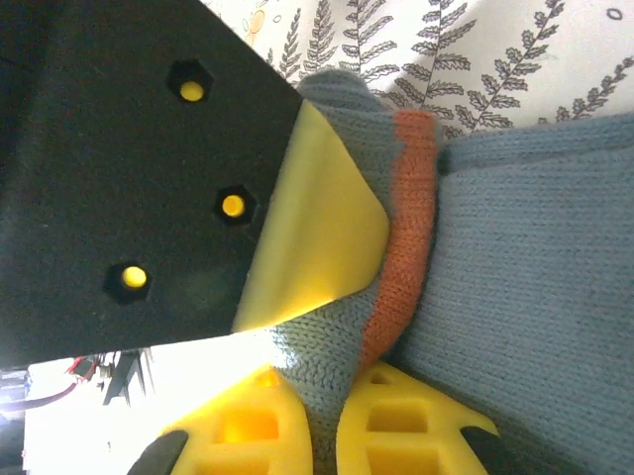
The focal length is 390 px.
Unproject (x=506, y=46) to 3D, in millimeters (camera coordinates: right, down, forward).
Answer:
(38, -39, 79)

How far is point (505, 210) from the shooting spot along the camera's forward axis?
0.237ft

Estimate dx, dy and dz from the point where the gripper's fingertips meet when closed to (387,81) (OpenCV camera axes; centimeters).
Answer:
(1.7, -7.7, 0.8)

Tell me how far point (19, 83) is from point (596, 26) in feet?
0.288

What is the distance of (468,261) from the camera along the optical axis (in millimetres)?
77

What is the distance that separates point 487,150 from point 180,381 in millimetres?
168

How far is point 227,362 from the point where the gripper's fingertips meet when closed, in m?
0.071

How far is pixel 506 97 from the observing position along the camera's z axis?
7.8cm

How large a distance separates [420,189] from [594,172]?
0.100 ft

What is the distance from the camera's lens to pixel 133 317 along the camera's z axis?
0.049 metres

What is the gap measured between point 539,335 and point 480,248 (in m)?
0.018

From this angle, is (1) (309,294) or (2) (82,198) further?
(1) (309,294)

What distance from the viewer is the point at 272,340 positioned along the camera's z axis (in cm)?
7.7

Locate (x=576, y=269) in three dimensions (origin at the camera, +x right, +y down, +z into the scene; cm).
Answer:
(4.3, 0.5, 6.4)

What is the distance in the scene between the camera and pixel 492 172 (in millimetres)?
75

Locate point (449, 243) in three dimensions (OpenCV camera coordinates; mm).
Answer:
(27, 1, 81)

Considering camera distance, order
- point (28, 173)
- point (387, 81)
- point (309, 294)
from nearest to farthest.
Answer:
point (28, 173) < point (309, 294) < point (387, 81)

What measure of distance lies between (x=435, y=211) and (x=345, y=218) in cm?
2.7

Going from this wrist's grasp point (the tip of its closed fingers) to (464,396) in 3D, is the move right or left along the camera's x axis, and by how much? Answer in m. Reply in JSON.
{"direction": "right", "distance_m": 0.027}

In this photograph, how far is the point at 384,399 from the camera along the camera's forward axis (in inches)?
2.85

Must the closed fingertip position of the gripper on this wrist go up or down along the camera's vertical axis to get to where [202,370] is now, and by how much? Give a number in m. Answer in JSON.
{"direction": "down", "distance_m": 0.022}

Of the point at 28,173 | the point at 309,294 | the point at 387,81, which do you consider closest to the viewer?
the point at 28,173

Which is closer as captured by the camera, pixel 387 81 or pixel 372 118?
pixel 372 118

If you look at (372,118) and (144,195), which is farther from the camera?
(372,118)

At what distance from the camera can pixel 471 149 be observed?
8.1 cm

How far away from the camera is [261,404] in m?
0.072
